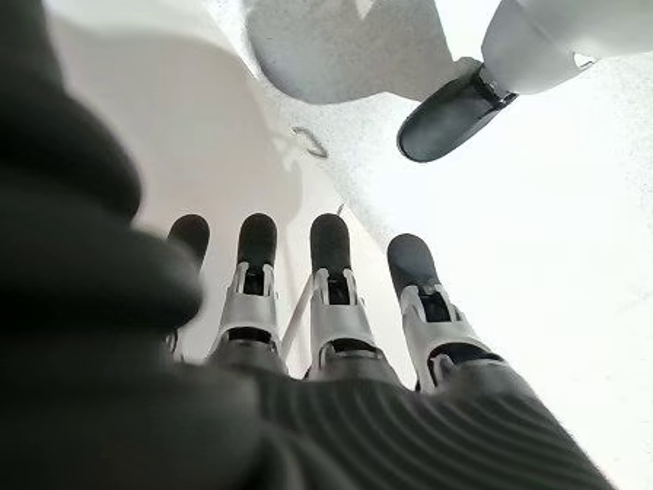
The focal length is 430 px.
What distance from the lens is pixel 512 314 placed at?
61.1 centimetres

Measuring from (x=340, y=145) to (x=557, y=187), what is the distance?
264mm

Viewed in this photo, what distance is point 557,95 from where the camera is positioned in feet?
1.82

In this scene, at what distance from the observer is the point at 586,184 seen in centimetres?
57.6

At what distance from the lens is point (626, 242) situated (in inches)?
23.17

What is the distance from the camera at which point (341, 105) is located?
0.57 meters

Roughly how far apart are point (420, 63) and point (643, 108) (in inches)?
9.91

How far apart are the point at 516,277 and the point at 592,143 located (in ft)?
0.59

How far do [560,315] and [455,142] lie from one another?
261 mm

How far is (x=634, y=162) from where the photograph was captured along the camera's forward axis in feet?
1.86

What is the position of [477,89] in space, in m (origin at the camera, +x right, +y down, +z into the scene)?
(0.161, -0.169, 0.497)

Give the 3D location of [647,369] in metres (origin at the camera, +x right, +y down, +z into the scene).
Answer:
(0.393, 0.153, 0.617)

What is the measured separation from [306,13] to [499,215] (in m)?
0.35

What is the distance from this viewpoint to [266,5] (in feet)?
1.80

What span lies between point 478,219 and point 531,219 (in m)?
0.06

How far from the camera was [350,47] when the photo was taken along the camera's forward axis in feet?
1.81

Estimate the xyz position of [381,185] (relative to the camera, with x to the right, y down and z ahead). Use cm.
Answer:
(7.0, -7.7, 58.4)

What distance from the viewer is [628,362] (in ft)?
2.02
